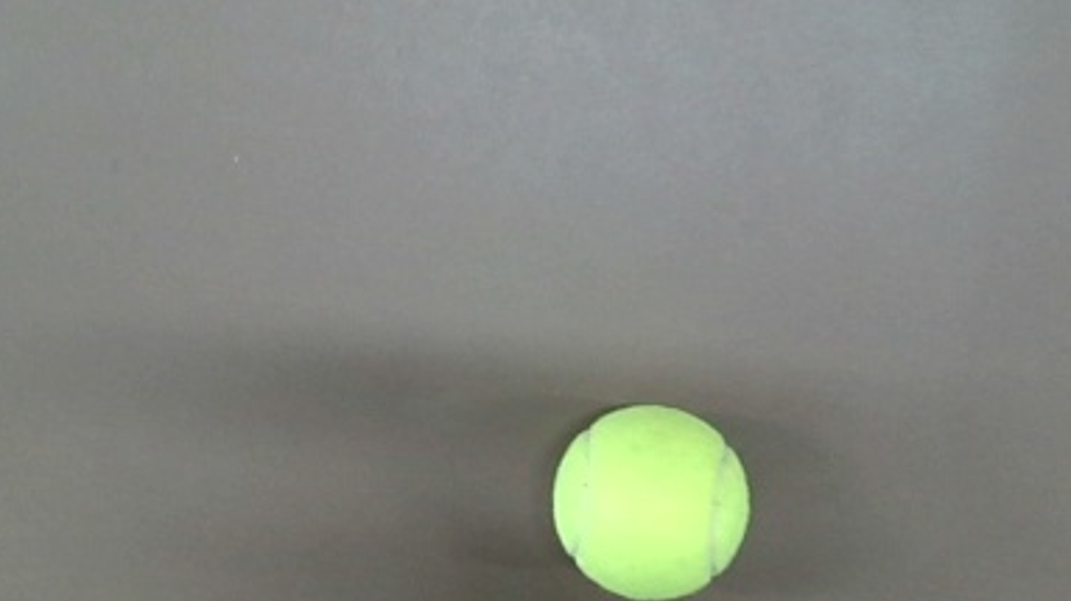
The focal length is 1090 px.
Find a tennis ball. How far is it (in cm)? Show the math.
Position in the image: (647, 496)
Opposite edges: (555, 503), (748, 503)
Size in pixels = 748 − 555 = 193 px
True size ≈ 6.4 cm
Distance from the camera = focal length × true size ÷ size in pixels = 1090 × 6.4 ÷ 193 = 36.1 cm
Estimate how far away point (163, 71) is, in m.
0.396
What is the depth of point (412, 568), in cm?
41.1
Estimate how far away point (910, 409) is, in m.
0.396
